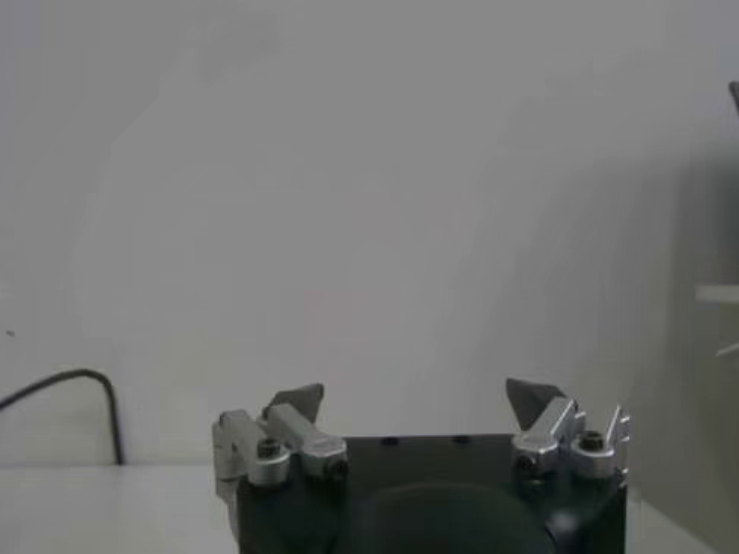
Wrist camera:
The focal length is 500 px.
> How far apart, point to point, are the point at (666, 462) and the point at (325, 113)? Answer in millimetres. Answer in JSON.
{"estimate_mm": 588}
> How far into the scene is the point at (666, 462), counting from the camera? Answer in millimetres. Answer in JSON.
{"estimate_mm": 594}
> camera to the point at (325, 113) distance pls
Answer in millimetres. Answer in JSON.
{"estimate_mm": 528}
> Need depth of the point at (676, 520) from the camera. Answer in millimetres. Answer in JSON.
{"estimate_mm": 595}
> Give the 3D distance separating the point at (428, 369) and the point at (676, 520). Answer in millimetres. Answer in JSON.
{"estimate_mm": 388}
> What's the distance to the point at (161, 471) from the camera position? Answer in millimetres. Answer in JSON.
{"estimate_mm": 493}
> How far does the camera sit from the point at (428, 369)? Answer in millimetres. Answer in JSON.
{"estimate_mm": 551}
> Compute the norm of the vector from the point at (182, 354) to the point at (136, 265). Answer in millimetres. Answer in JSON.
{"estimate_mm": 100}
